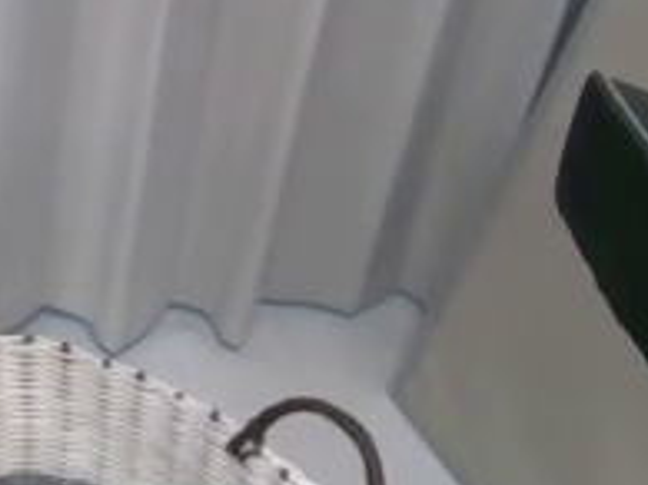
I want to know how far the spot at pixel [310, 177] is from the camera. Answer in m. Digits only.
1.62
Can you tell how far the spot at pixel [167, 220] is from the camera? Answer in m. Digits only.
1.55
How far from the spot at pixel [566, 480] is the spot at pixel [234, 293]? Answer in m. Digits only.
0.53
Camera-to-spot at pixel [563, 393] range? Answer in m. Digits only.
1.46
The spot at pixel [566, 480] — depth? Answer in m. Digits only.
1.47
